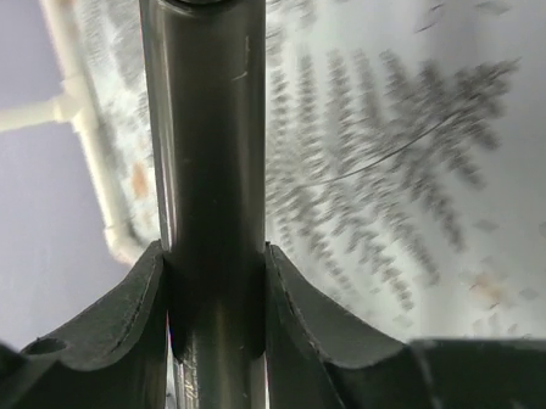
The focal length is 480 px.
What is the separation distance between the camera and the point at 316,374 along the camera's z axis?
5.8 cm

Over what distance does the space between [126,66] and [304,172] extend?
0.880ft

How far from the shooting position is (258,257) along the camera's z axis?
0.114 m

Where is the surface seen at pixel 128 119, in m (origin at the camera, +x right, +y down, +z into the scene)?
(-0.143, -0.084, 0.461)

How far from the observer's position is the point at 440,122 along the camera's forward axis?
5.33 inches

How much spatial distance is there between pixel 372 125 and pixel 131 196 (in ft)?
1.484

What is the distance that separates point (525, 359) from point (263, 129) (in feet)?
0.258

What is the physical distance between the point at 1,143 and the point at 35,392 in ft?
2.395

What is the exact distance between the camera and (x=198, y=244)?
0.107 m

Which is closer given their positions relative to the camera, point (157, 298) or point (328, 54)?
point (157, 298)

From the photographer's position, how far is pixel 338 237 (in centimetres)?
19.7

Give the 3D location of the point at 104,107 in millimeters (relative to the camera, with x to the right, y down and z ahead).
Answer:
(-201, -116, 550)

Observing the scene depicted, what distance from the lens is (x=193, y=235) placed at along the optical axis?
10.7cm

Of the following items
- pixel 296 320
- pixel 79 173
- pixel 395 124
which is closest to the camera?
pixel 296 320

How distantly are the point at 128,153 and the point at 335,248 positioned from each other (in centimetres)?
35.8

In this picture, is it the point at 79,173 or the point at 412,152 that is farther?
the point at 79,173

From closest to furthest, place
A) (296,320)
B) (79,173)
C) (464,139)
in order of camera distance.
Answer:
1. (296,320)
2. (464,139)
3. (79,173)

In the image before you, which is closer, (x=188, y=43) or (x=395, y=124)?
(x=188, y=43)

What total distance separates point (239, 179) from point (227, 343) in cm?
4.1

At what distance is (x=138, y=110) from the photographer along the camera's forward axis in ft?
1.367

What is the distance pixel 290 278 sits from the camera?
11.2 centimetres

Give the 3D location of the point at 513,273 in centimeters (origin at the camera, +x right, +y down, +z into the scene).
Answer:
(6.2, 1.8, 13.0)

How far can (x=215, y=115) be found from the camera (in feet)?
0.321
